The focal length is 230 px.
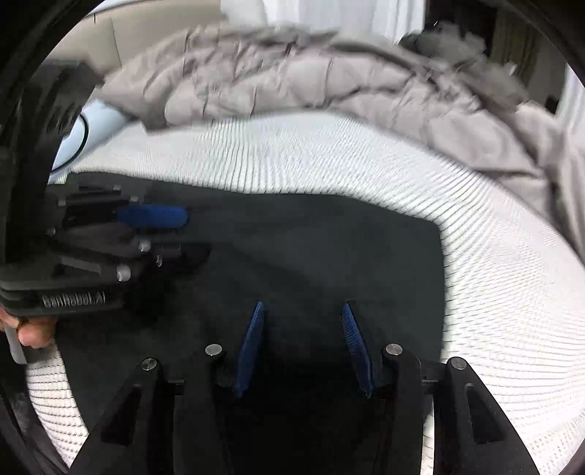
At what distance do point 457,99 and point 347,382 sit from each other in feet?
1.829

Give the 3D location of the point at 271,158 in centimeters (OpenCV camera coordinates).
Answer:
(-4.5, -13.8, 31.4)

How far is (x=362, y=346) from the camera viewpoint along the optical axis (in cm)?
8.2

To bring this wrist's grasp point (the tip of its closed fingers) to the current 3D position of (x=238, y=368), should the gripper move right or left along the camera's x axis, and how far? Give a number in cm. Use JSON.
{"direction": "left", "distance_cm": 2.3}

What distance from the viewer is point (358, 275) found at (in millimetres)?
150

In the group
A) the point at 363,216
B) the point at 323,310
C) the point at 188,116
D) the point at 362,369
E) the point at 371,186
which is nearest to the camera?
the point at 362,369

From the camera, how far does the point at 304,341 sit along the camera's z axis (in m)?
0.123

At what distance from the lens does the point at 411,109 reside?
357mm

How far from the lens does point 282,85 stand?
16.48 inches

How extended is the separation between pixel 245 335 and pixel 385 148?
374 mm

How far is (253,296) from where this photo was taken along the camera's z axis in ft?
0.453

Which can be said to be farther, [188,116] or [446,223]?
[188,116]

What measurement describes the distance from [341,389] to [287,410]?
0.032 m

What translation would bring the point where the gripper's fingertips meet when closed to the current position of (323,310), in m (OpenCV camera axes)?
(0.013, -0.001, 0.005)

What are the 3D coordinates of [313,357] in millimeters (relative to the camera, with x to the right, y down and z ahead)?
(7, 60, 118)

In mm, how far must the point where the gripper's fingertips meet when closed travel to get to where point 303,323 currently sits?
6

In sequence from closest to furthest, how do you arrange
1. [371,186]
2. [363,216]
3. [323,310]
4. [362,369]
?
[362,369] < [323,310] < [363,216] < [371,186]

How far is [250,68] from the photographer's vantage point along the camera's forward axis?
18.29 inches

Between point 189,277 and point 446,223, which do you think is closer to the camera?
point 189,277

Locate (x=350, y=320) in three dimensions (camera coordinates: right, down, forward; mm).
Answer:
(24, 33, 103)

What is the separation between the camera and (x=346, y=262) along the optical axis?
155mm

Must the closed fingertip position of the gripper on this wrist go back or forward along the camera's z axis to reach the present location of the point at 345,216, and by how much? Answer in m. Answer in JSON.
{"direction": "forward", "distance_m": 0.055}

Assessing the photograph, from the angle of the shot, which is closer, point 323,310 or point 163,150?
point 323,310

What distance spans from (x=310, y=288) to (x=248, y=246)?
0.056 metres

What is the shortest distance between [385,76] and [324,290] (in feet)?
1.737

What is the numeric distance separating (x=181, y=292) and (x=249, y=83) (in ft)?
1.728

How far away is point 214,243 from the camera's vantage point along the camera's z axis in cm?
16.2
